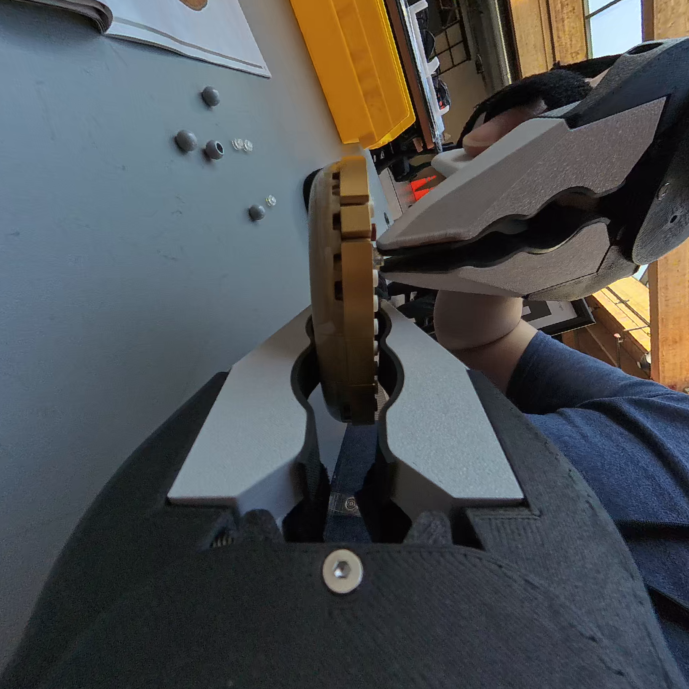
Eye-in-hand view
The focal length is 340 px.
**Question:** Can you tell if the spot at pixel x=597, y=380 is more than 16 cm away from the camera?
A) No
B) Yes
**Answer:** B) Yes

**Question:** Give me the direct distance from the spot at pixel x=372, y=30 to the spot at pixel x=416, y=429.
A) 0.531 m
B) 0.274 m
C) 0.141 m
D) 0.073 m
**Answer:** A) 0.531 m

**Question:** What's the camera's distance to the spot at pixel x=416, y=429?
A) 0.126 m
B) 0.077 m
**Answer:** B) 0.077 m

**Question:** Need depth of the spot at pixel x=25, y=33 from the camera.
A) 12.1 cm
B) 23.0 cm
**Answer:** A) 12.1 cm

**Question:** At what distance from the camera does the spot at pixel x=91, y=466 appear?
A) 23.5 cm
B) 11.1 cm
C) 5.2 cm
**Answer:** B) 11.1 cm

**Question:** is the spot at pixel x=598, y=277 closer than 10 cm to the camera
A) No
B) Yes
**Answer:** A) No

